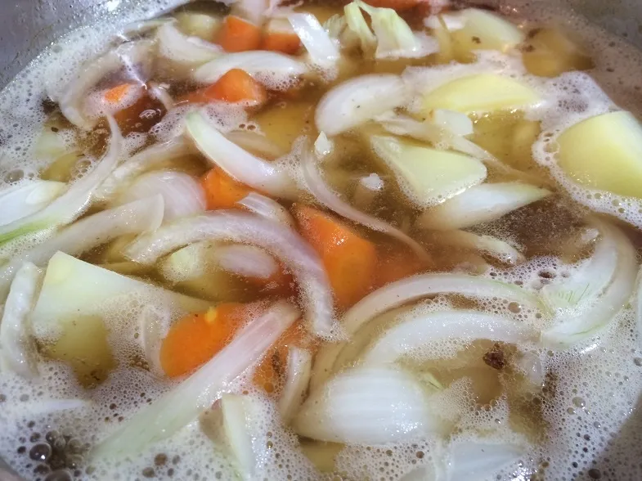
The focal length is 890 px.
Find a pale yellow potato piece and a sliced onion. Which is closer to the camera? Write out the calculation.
Pale yellow potato piece: at (481, 95), depth ≈ 33.3 cm
Sliced onion: at (259, 238), depth ≈ 29.3 cm
Comparison: 29.3 < 33.3
Answer: sliced onion
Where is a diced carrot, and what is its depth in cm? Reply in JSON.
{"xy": [339, 254], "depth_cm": 28.9}
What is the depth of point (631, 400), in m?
0.268
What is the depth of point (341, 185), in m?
0.312
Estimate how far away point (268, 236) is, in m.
0.293
